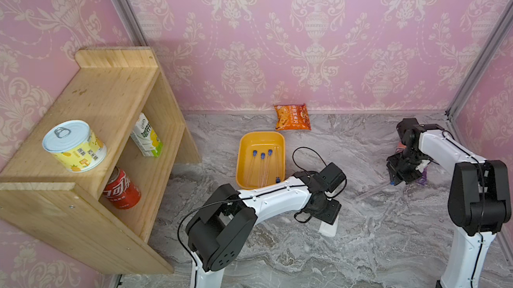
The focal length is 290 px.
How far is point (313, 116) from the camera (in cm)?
122.3
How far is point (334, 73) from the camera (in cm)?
111.4
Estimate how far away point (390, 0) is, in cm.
89.4
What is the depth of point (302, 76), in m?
1.119
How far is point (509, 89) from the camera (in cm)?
94.7
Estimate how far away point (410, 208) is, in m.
0.954
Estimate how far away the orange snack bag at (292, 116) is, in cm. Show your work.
True span ≈ 13.9 cm
Opposite edges: (275, 117), (309, 116)
Span in the image = √((309 - 275)² + (117 - 116)²) = 34 px
Distance = focal length · true span / span in the image = 290 · 13.9 / 34 = 118.6 cm
